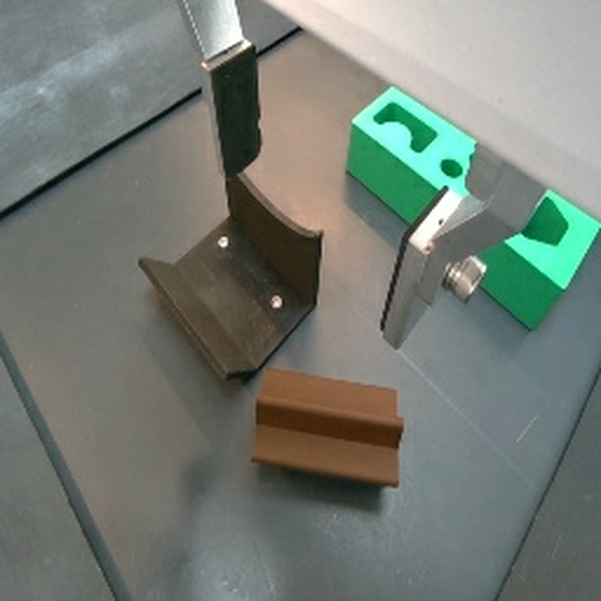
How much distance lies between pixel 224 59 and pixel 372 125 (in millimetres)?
276

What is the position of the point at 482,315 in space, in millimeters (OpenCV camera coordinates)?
(177, 11, 341)

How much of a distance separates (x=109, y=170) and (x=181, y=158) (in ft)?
0.273

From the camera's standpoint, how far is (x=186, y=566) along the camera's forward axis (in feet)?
0.816

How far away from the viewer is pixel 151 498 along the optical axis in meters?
0.268

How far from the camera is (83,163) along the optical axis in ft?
1.383

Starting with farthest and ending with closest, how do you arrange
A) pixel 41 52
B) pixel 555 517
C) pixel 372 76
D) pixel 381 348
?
pixel 372 76 → pixel 41 52 → pixel 381 348 → pixel 555 517

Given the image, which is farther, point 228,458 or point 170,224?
point 170,224

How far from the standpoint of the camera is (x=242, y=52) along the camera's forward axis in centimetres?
14.2

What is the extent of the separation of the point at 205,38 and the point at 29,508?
0.250m

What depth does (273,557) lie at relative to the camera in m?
0.252

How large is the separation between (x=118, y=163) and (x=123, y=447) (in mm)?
261

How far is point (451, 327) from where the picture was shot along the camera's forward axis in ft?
1.099

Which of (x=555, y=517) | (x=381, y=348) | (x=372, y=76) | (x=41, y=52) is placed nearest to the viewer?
(x=555, y=517)

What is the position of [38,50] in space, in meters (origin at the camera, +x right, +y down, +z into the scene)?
(-0.278, -0.205, 0.396)

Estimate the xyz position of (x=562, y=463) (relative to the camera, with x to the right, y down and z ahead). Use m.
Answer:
(0.202, 0.092, 0.273)

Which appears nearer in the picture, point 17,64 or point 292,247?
point 292,247

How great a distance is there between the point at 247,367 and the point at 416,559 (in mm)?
162

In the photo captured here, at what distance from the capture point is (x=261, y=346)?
31.6 centimetres

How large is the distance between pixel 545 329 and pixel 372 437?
0.205 metres

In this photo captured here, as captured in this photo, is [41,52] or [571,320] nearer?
[571,320]

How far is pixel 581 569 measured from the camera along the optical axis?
0.222m

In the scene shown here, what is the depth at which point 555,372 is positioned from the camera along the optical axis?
0.316 metres
